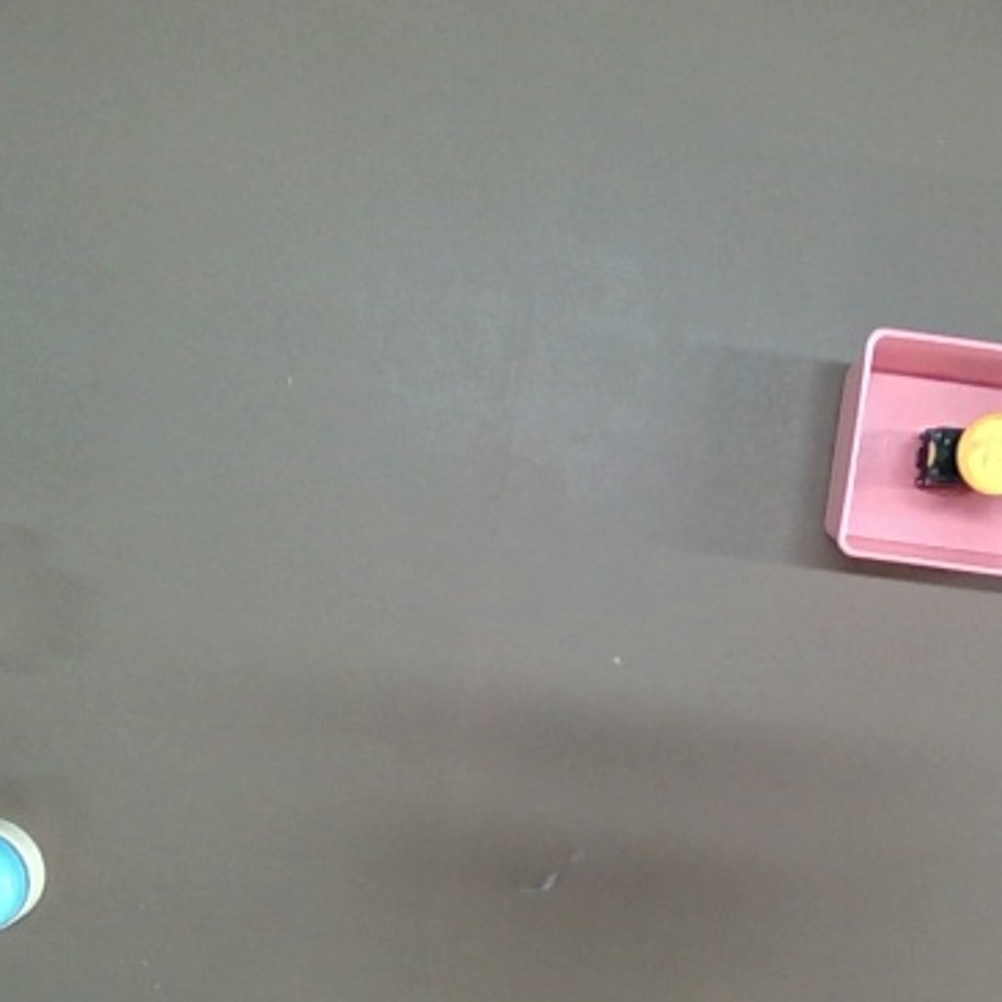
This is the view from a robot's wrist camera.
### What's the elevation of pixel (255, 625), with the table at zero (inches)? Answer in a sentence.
Its height is 0 inches.

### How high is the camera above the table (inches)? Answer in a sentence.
The camera is at 23 inches.

